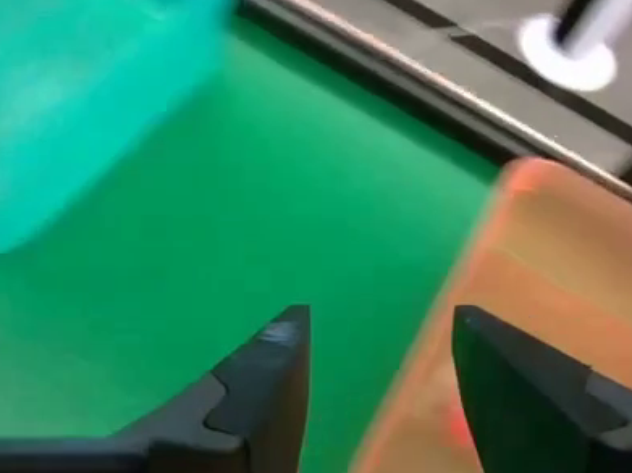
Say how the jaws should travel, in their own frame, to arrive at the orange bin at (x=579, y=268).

right: 0.109 m; down: 0.050 m; forward: 0.153 m

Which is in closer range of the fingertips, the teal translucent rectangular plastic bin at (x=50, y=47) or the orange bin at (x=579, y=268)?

orange bin

